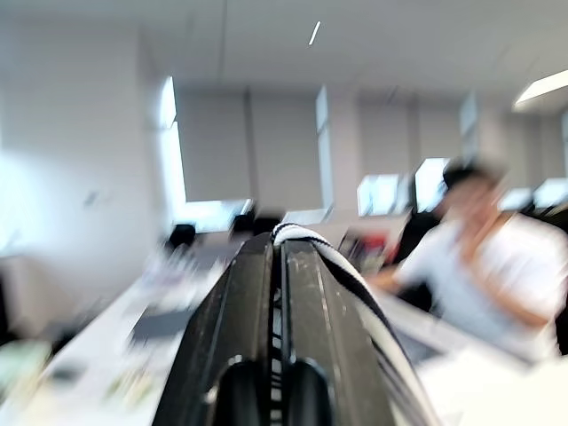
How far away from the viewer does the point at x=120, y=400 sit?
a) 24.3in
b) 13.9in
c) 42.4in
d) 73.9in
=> a)
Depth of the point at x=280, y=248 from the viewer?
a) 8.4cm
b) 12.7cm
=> a)
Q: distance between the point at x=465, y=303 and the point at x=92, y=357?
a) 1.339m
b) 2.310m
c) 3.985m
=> a)
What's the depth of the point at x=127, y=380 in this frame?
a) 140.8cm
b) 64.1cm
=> b)
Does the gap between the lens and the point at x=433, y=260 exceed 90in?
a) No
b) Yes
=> a)
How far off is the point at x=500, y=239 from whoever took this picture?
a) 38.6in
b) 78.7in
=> a)
